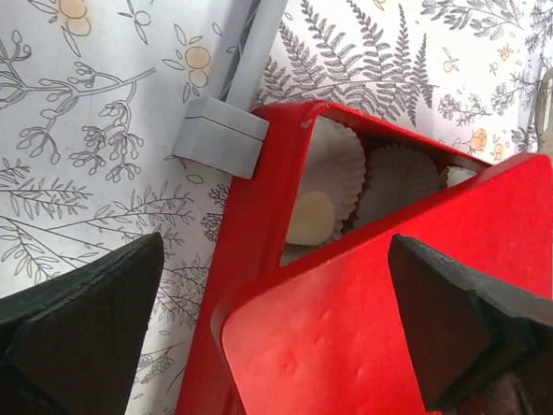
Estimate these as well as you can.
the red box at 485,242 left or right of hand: Right
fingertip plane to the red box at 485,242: 1.2 inches
